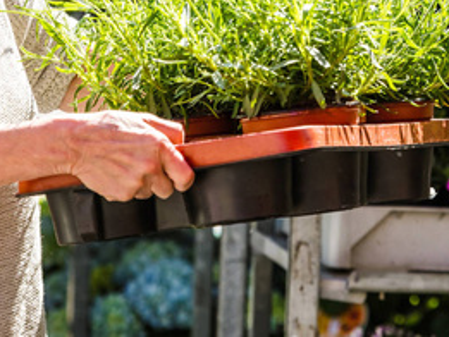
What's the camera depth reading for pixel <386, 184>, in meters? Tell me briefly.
Measured from the camera, pixel <386, 184> is 1.43 meters away.
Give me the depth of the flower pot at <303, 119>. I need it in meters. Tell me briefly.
The depth of the flower pot at <303, 119> is 1.35 meters.
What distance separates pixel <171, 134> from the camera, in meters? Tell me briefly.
The camera is separated from pixel <171, 134> by 1.31 meters.
